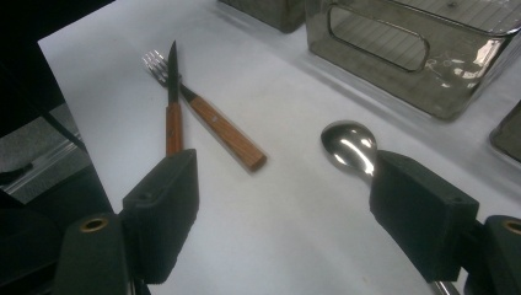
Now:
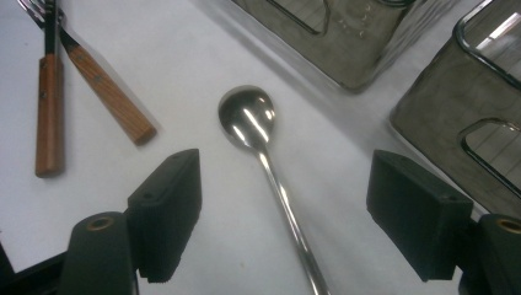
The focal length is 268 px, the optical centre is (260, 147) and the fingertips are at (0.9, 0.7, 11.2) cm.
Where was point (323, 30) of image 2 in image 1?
[420, 68]
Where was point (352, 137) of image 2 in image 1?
[453, 159]
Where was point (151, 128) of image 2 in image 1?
[264, 156]
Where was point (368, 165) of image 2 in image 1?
[475, 183]
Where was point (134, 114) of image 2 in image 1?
[248, 145]
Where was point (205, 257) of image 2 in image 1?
[326, 272]
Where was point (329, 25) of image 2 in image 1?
[426, 63]
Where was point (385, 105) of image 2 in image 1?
[481, 131]
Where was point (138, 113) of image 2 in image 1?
[251, 144]
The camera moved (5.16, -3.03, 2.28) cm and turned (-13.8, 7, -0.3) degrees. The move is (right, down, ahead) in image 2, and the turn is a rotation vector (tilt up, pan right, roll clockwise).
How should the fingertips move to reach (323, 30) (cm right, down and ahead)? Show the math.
Match in image 1: (420, 68)
Lens distortion: small
Without the rotation = (420, 68) rotated by (13.8, -7, 0.3) degrees = (393, 0)
Disparity in x = 393 − 323 = 70 px
Pixels from centre = 393 − 260 = 133 px
Depth = (focal length × move right − pixels from centre × move ahead) ÷ disparity = (268 × 5.16 − 133 × 2.28) ÷ 70 = (1382.88 − 303.24) ÷ 70 = 1079.64 ÷ 70 = 15.4 cm
Right of the camera = (x − centre x) × depth ÷ focal length = (323 − 260) × 15.4 ÷ 268 = 3.6 cm
Down from the camera = (y − centre y) × depth ÷ focal length = (30 − 147) × 15.4 ÷ 268 = -6.7 cm
From the fingertips = (right, down, depth) − fingertips = (3.6, -6.7, 15.4) − (0.9, 0.7, 11.2) = (2.7, -7.4, 4.2) cm
Between the fingers? no
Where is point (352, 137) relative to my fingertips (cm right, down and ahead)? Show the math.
Match in image 1: (453, 159)
Lens distortion: small
Without the rotation = (453, 159) rotated by (13.8, -7, 0.3) degrees = (410, 96)
Disparity in x = 410 − 352 = 58 px
Pixels from centre = 410 − 260 = 150 px
Depth = (focal length × move right − pixels from centre × move ahead) ÷ disparity = (268 × 5.16 − 150 × 2.28) ÷ 58 = (1382.88 − 342) ÷ 58 = 1040.88 ÷ 58 = 17.9 cm
Right of the camera = (x − centre x) × depth ÷ focal length = (352 − 260) × 17.9 ÷ 268 = 6.1 cm
Down from the camera = (y − centre y) × depth ÷ focal length = (137 − 147) × 17.9 ÷ 268 = -0.7 cm
From the fingertips = (right, down, depth) − fingertips = (6.1, -0.7, 17.9) − (0.9, 0.7, 11.2) = (5.2, -1.4, 6.7) cm
Between the fingers? no
